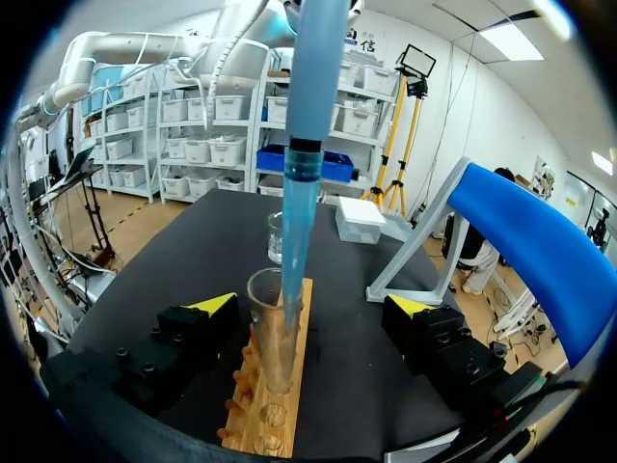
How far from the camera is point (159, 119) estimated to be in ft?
4.90

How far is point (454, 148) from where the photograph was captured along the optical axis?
1.98 meters

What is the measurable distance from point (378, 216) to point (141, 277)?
54.3 cm

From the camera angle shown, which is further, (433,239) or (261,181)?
(433,239)

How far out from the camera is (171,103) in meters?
1.41

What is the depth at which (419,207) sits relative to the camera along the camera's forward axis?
7.564ft

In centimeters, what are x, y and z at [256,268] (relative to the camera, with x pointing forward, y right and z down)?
(36.4, -10.4, 8.0)

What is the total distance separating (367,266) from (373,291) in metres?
0.09

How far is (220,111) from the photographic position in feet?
4.99

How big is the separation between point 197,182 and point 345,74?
69.37 inches

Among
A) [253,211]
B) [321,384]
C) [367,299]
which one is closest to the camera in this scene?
[321,384]

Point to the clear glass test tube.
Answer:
(273, 338)

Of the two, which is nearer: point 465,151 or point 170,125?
point 170,125

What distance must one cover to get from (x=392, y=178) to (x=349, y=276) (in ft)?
6.97

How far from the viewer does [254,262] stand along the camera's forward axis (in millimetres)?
377

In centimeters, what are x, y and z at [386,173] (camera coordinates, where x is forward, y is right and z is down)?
(218.9, 84.5, -60.5)

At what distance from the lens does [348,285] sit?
361 mm

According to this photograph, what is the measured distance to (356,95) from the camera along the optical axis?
1.57 meters
